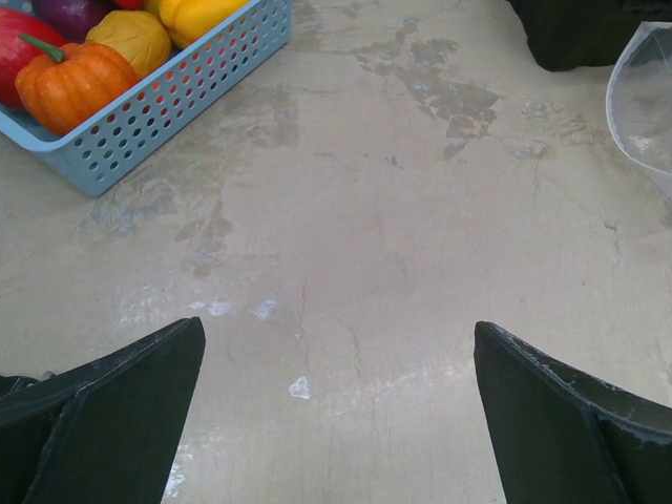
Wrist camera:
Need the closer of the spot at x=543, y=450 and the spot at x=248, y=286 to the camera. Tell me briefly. The spot at x=543, y=450.
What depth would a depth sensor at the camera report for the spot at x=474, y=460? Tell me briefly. About 34.1 centimeters.
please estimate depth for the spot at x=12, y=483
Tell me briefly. Estimated at 6.9 centimeters.
